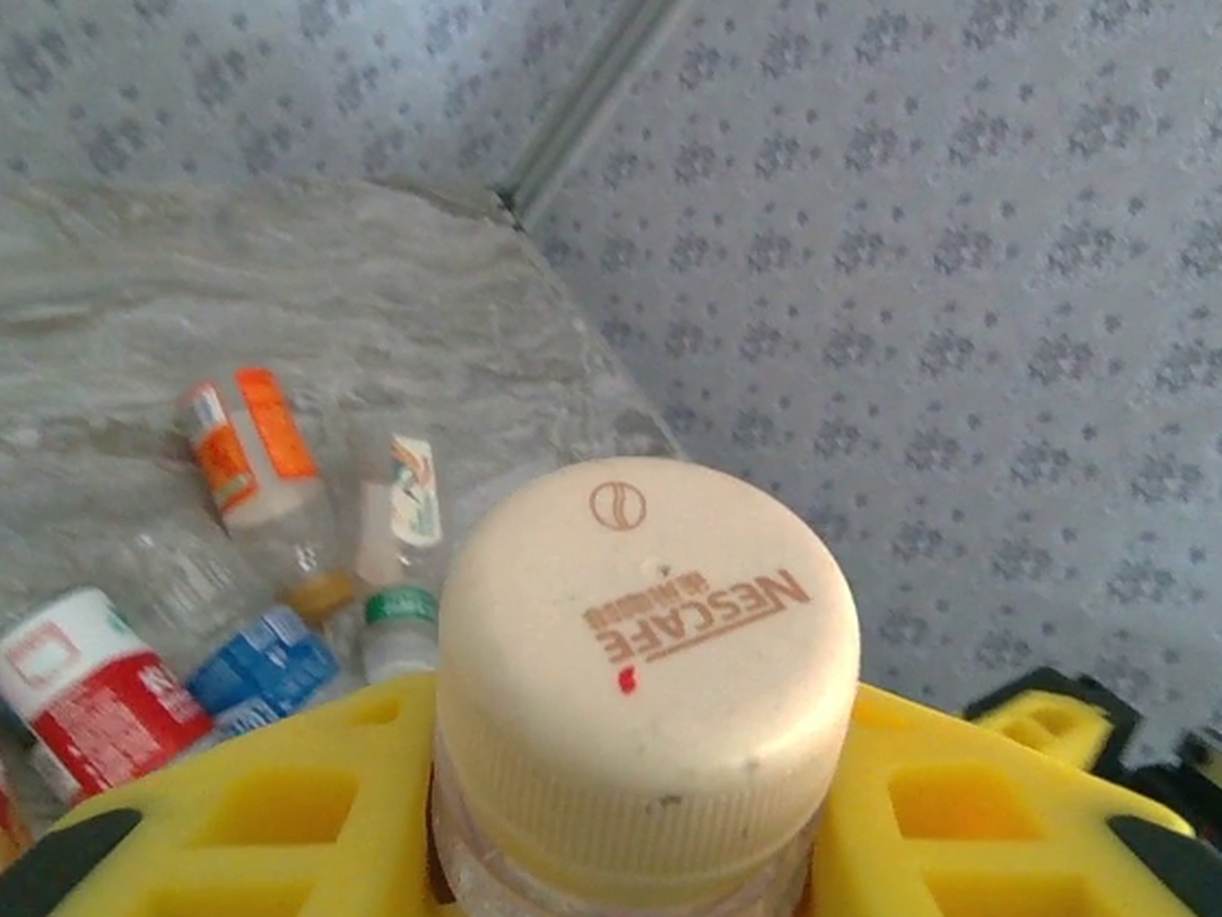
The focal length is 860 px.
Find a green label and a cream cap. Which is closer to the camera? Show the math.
Green label: pixel (404, 601), depth ≈ 49.4 cm
Cream cap: pixel (647, 682), depth ≈ 5.7 cm
Compare the depths: 5.7 < 49.4
Answer: cream cap
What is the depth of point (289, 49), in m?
0.612
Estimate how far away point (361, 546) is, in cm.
51.2
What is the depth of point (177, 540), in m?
0.457
